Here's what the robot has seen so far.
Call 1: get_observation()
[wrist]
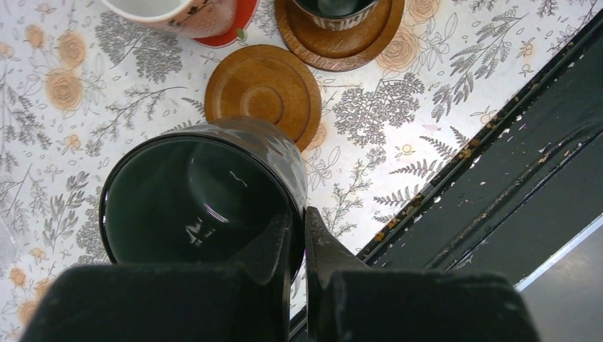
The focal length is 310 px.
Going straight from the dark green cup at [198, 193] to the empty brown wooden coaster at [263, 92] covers 13.5 centimetres.
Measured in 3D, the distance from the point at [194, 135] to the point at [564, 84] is 30.9 centimetres.
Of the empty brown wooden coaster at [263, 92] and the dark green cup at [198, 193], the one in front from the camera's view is the dark green cup.
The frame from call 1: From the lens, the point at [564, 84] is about 26.1 centimetres away.
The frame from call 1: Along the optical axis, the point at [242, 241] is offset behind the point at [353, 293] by 14.8 centimetres.
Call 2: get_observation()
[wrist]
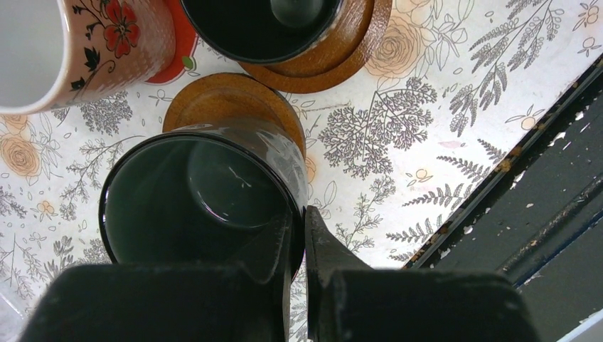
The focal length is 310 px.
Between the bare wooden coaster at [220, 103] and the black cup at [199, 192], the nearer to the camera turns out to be the black cup.
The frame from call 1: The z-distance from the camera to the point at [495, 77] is 26.6 centimetres.
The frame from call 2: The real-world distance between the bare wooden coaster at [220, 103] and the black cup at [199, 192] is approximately 6.9 centimetres.
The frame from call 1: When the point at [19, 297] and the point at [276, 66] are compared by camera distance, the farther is the point at [19, 297].
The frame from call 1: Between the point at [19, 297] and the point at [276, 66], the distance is 41.2 centimetres.
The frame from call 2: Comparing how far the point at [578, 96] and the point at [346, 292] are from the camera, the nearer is the point at [346, 292].
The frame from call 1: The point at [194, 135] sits 11.7 centimetres from the camera.
